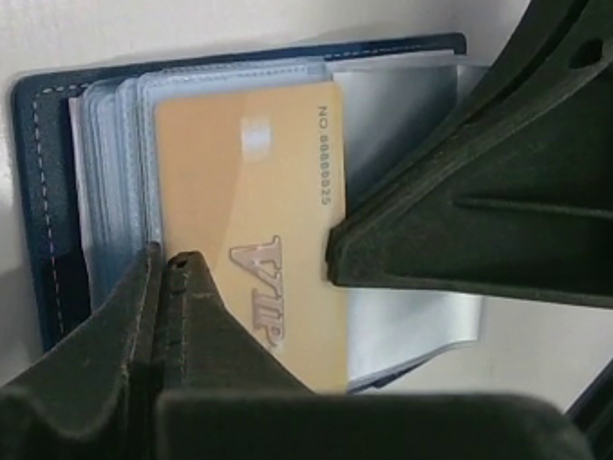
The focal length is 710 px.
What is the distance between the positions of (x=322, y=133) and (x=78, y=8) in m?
0.064

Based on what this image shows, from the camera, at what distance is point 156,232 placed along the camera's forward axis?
0.480 feet

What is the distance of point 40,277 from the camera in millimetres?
140

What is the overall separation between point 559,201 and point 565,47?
0.125 feet

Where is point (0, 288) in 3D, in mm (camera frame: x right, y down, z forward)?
(-61, 12, 135)

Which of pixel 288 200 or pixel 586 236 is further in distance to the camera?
pixel 586 236

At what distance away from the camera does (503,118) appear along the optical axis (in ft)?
0.589

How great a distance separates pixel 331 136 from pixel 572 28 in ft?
0.231

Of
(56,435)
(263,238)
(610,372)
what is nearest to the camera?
(56,435)

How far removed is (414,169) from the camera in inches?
7.14

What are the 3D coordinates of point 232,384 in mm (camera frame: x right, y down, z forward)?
(-8, 17, 78)

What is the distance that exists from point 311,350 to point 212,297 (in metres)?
0.078

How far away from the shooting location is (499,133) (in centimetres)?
17.9

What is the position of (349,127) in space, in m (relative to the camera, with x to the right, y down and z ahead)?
(0.011, -0.026, 0.184)

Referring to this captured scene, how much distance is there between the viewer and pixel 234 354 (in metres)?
0.089

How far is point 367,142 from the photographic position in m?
0.190

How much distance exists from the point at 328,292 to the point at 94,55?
0.083 metres

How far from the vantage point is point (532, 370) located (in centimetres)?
35.3

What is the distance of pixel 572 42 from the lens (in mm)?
181

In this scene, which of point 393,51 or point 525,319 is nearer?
point 393,51

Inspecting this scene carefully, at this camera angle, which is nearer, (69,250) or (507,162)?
(69,250)

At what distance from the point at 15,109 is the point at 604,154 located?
0.463 feet

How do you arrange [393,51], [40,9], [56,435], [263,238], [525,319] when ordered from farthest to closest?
[525,319]
[393,51]
[263,238]
[40,9]
[56,435]
